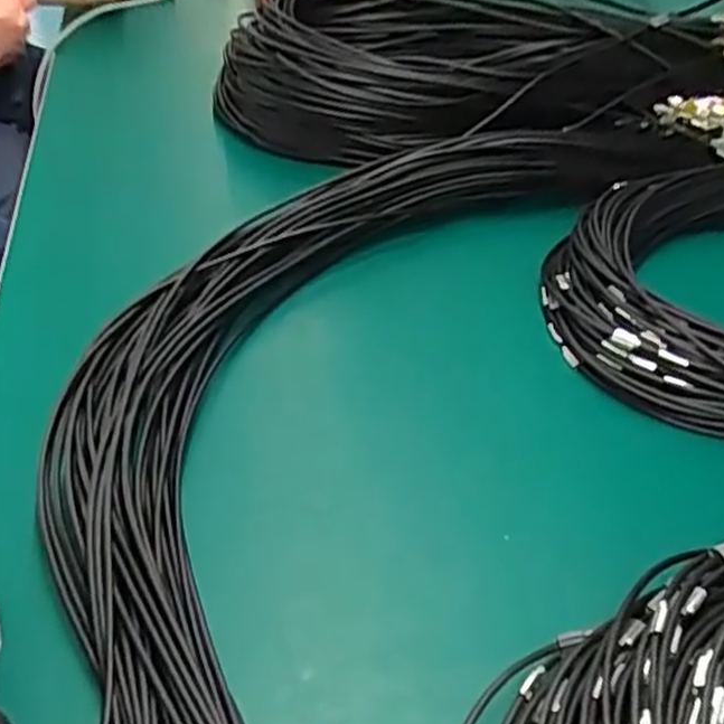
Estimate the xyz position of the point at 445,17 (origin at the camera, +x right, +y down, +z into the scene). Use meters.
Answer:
(0.077, -0.317, 0.780)

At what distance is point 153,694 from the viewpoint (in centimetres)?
33.8

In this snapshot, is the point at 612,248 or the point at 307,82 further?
the point at 307,82

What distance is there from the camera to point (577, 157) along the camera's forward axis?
0.642 metres

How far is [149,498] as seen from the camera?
0.412 metres

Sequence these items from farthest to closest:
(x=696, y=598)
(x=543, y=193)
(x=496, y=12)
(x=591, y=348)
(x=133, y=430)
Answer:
(x=496, y=12) → (x=543, y=193) → (x=591, y=348) → (x=133, y=430) → (x=696, y=598)

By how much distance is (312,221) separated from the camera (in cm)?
58.0

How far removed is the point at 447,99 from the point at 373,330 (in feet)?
0.758

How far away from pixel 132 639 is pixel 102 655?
1.6cm

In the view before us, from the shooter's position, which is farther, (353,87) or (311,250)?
(353,87)

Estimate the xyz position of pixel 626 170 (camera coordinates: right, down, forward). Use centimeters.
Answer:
(20.0, -14.5, 64.0)

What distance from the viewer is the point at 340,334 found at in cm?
54.9

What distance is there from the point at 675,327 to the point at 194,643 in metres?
0.331

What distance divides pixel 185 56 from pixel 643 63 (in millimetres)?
387

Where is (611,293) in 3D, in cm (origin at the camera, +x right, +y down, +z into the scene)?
(15.7, -4.3, 52.8)

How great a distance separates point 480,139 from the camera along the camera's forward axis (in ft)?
2.122

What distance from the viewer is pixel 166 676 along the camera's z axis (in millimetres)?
342

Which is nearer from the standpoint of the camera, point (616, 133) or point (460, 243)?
point (460, 243)

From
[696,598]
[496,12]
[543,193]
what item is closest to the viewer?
[696,598]

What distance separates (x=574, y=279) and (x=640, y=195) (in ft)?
0.403

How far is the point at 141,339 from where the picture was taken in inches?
19.43

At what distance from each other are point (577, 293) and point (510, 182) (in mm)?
133

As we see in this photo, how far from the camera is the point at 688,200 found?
0.630 m
